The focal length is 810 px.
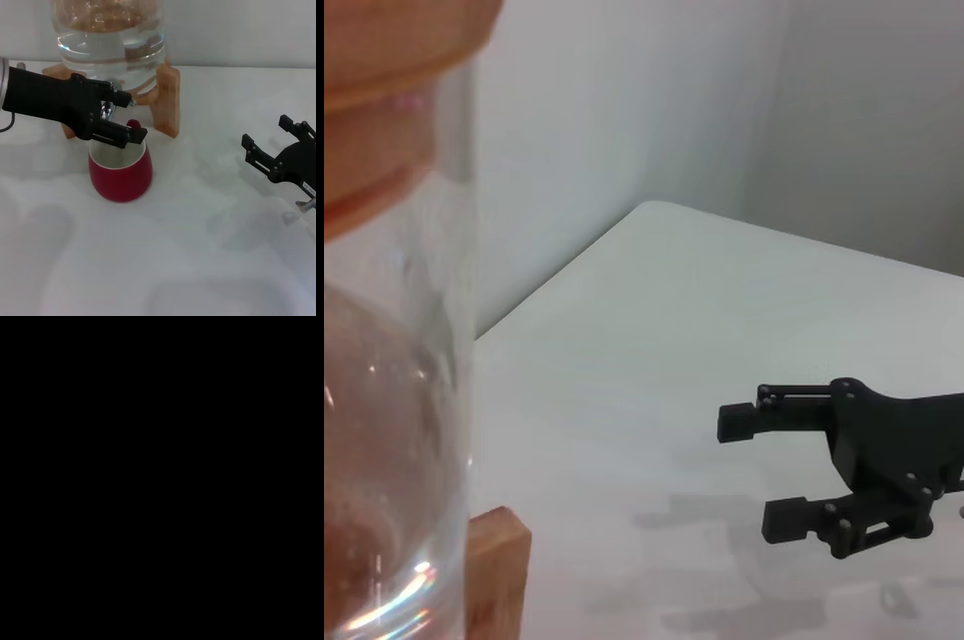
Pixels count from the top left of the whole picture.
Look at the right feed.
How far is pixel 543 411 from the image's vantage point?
52.0cm

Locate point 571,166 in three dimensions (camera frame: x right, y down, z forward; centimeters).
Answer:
(-5.9, -12.5, 65.9)

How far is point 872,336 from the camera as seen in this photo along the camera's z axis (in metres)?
0.652

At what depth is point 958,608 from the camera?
1.384ft

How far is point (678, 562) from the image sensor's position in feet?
1.401

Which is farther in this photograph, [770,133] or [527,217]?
[770,133]

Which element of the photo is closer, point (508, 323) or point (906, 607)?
point (906, 607)

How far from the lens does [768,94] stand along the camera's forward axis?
1234mm

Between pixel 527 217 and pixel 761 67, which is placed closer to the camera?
pixel 527 217

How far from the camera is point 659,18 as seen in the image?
74.2 centimetres

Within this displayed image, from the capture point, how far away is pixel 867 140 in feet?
4.197

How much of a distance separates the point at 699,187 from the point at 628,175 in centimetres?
25.9

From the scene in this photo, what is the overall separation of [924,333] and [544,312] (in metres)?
0.310

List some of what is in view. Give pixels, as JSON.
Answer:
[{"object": "jar", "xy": [341, 335]}]

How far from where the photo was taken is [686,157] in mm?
940

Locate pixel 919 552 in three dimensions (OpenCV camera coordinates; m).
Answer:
(0.153, 0.129, 0.453)

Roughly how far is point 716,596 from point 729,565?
2.3 cm

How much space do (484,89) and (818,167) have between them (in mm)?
910
